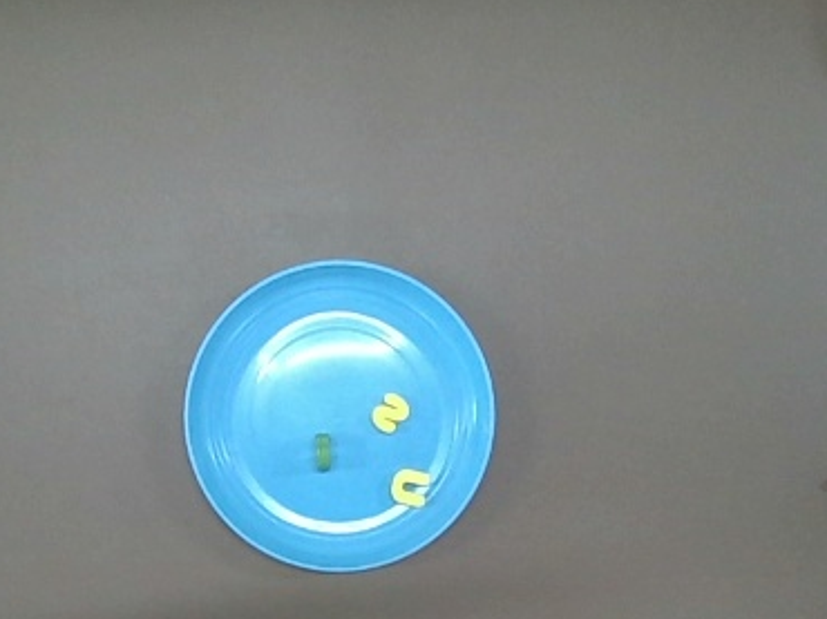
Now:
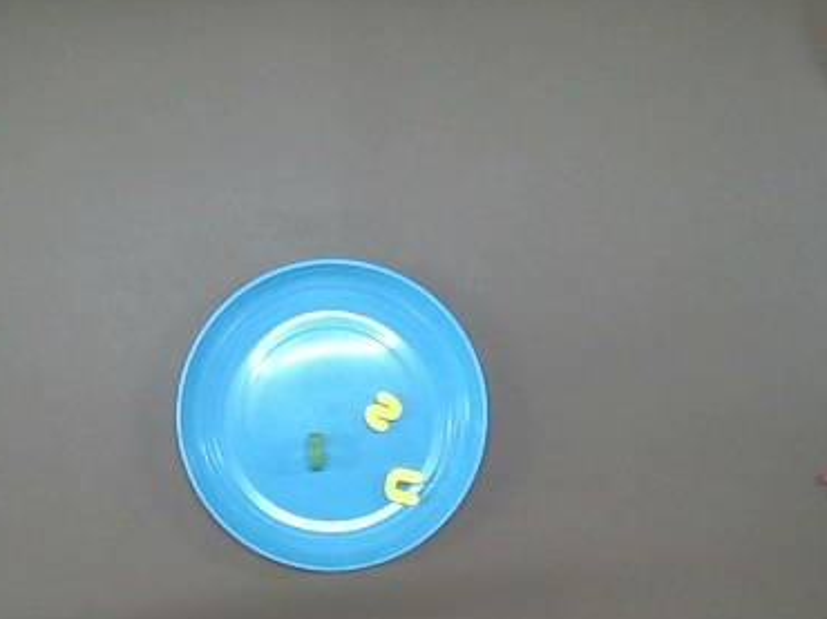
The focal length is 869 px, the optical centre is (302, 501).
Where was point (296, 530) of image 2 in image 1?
[302, 531]
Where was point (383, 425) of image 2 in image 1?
[390, 427]
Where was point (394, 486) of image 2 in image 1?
[401, 487]
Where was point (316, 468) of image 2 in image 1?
[323, 468]
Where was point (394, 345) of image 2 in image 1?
[402, 346]
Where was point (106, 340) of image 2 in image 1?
[114, 339]
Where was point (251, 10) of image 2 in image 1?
[262, 10]
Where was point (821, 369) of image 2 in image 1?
out of view
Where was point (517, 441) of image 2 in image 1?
[523, 443]
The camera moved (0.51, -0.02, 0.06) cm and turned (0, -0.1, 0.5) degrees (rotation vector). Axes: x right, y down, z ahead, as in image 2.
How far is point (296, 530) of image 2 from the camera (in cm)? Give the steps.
Same point in image 1: (302, 531)
Lens distortion: small
With the camera's turn undone = (302, 531) rotated by (0, 0.1, -0.5) degrees = (304, 531)
Parallax in x = 304 - 296 = 8 px, too small to triangulate
Depth ≈ 57.4 cm
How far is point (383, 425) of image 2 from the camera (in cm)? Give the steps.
Same point in image 1: (390, 427)
Lens distortion: small
With the camera's turn undone = (390, 427) rotated by (0, 0.1, -0.5) degrees = (391, 426)
Parallax in x = 391 - 383 = 8 px, too small to triangulate
Depth ≈ 57.2 cm
